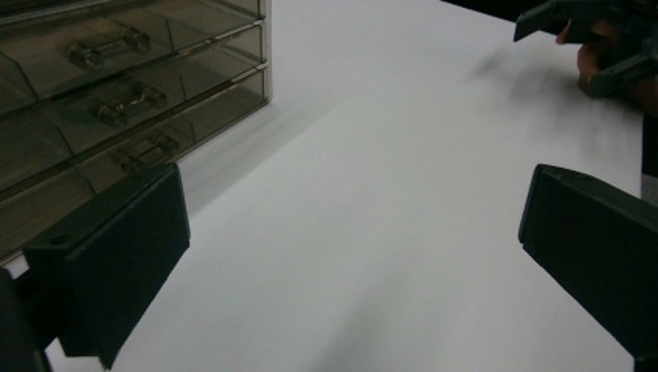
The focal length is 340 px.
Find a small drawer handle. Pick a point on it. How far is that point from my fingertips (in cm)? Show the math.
Where the fingertips would meet: at (344, 171), depth ≈ 10.8 cm
Small drawer handle: at (87, 58), depth ≈ 14.8 cm
Forward = object depth - fingertip depth = 14.8 - 10.8 = 4.0 cm
Right of the fingertips ≈ -11.2 cm
Down from the fingertips ≈ -5.2 cm
Straight-line distance = √(forward² + right² + down²) = √(4.0² + (-11.2)² + (-5.2)²) = 13.0 cm
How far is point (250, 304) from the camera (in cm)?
16.8
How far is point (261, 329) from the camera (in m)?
0.16
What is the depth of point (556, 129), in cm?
31.6
